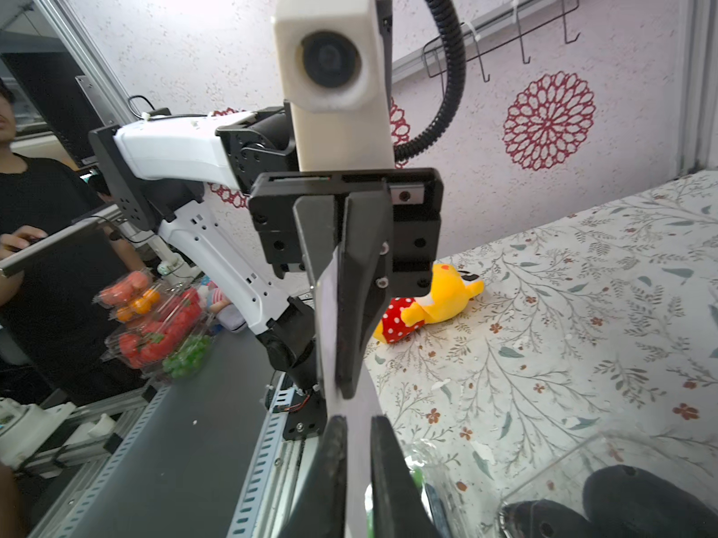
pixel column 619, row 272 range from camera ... 45.6 centimetres.
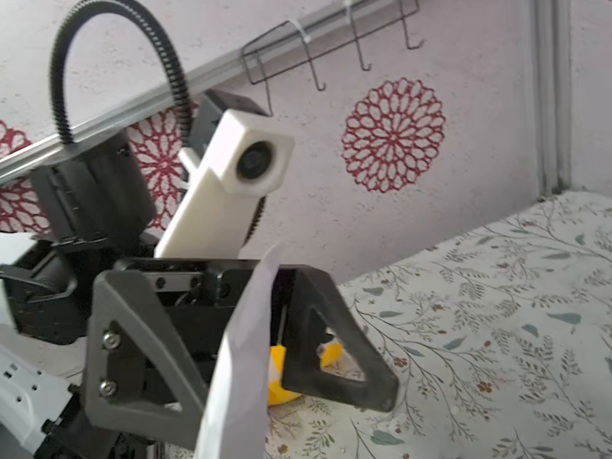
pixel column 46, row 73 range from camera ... 55.4 centimetres.
